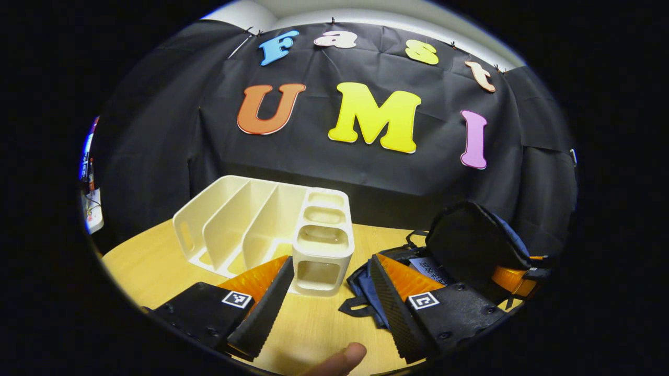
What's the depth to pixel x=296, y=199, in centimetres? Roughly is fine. About 41 centimetres
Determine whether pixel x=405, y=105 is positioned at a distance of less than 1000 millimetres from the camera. Yes
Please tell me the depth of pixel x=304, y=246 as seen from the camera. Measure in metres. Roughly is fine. About 0.22 metres
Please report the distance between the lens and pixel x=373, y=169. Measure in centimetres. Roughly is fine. About 60 centimetres
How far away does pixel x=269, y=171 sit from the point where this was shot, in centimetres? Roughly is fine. About 62 centimetres
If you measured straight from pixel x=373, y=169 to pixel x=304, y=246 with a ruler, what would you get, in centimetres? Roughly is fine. About 46 centimetres
